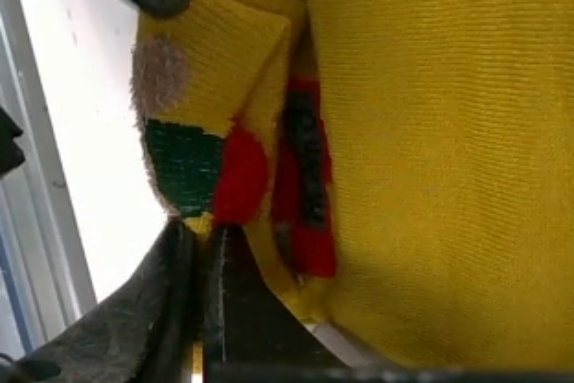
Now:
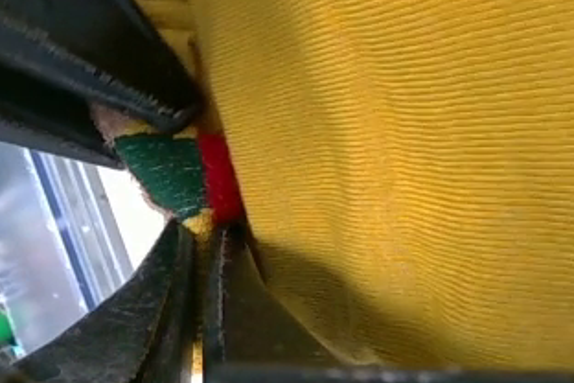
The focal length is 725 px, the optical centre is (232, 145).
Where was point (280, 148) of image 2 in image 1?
[400, 170]
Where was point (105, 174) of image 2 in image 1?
[70, 160]
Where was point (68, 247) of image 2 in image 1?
out of view
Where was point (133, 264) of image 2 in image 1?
[87, 256]
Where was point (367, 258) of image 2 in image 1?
[492, 287]
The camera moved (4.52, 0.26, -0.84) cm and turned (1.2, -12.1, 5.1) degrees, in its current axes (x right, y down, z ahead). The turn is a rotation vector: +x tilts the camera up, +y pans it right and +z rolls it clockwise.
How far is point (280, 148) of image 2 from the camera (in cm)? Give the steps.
In image 1: (400, 170)
Lens distortion: small
Without the rotation = (400, 170) rotated by (-1.2, 12.1, -5.1) degrees = (575, 164)
Disparity in x = 575 − 280 = 295 px
Pixels from centre = 575 − 232 = 343 px
Depth = (focal length × move right − pixels from centre × move ahead) ÷ disparity = (725 × 4.52 − 343 × (-0.84)) ÷ 295 = (3277 − (-288.12)) ÷ 295 = 3565.12 ÷ 295 = 12.1 cm
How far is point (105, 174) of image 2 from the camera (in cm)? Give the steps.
In image 1: (70, 160)
Lens distortion: small
Without the rotation = (70, 160) rotated by (-1.2, 12.1, -5.1) degrees = (228, 182)
Disparity in x = 228 − 105 = 123 px
Pixels from centre = 228 − 232 = -4 px
Depth = (focal length × move right − pixels from centre × move ahead) ÷ disparity = (725 × 4.52 − (-4) × (-0.84)) ÷ 123 = (3277 − 3.36) ÷ 123 = 3273.64 ÷ 123 = 26.6 cm
